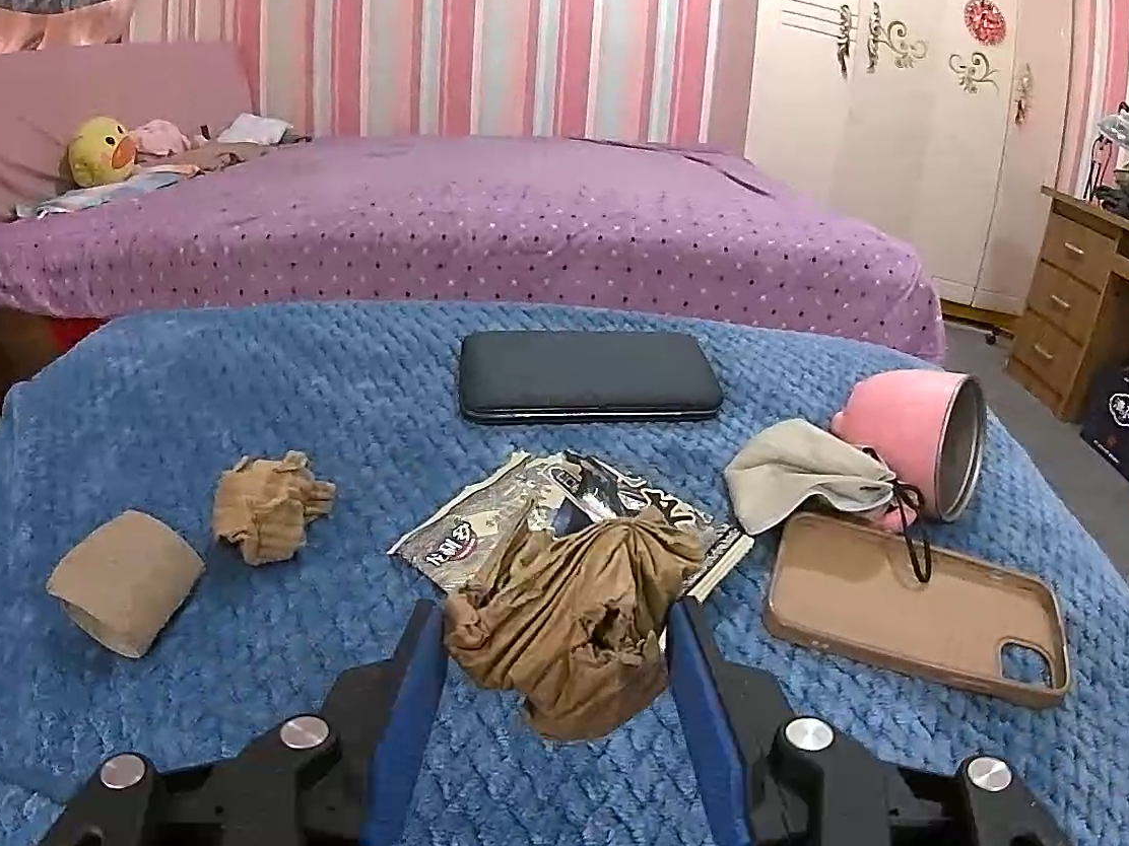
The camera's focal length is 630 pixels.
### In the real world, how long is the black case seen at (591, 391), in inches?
It's about 6.1 inches long.

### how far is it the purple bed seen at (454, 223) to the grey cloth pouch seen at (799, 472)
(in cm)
I'd say 80.7 centimeters.

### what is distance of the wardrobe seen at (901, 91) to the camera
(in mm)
1861 millimeters.

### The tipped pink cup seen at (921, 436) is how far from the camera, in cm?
I'd estimate 26.4 centimeters.

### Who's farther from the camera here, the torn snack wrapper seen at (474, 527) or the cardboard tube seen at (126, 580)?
The torn snack wrapper is farther.

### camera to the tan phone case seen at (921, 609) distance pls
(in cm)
The tan phone case seen at (921, 609) sits about 23.4 centimeters away.

